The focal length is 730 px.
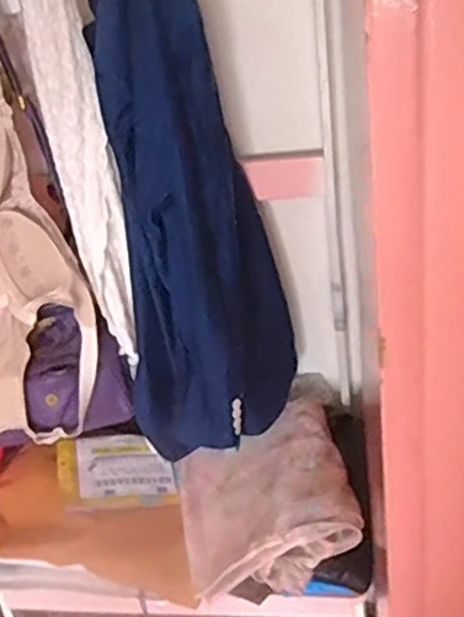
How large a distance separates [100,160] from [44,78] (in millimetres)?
126

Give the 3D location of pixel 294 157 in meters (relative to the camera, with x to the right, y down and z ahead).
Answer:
(0.089, -0.214, 1.032)

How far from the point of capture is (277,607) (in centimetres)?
105.9

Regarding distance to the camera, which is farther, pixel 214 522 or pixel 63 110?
pixel 214 522

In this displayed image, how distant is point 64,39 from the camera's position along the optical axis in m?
0.90

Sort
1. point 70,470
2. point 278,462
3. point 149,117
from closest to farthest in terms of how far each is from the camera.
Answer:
point 149,117, point 278,462, point 70,470

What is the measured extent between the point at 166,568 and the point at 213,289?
1.397ft

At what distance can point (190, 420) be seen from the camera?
3.442ft

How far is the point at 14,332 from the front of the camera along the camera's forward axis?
40.97 inches

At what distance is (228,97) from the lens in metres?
1.02

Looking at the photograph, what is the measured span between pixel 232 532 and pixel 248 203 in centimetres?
47.3

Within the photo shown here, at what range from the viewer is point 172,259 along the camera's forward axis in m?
0.98

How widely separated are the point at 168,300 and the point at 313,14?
1.370 ft

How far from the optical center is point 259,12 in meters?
0.93

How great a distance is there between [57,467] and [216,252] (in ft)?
1.42

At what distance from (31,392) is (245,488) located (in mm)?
335

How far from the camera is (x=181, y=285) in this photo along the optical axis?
39.19 inches

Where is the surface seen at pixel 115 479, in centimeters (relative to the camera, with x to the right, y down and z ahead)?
(-18.1, 26.5, 113.5)

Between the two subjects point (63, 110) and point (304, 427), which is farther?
point (304, 427)

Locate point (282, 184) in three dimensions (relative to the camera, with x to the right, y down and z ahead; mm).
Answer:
(74, -181, 1064)

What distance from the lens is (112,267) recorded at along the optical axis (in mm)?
1013

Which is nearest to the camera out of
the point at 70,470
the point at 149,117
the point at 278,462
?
the point at 149,117
